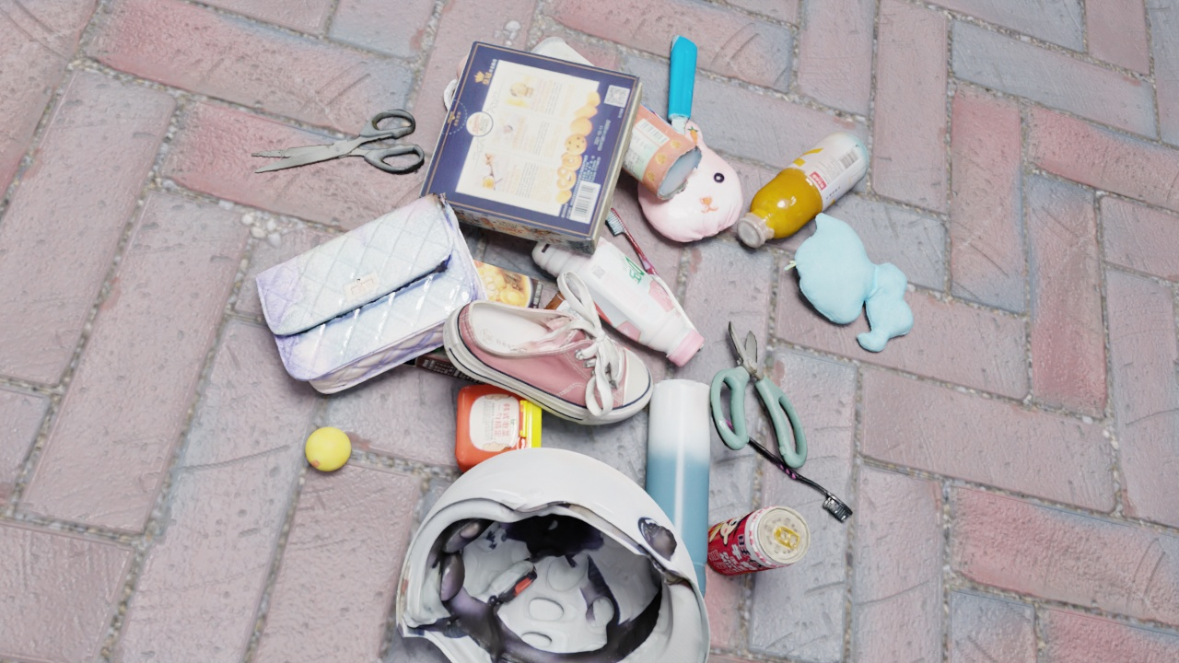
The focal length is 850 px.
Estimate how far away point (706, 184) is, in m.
0.932
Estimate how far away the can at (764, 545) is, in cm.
79.0
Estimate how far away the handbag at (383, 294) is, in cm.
78.5
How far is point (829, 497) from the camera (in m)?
0.882
